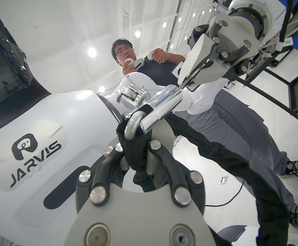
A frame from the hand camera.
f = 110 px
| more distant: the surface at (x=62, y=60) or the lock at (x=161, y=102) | the surface at (x=62, y=60) |
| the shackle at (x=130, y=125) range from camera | 0.074 m |
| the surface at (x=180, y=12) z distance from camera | 3.738 m |
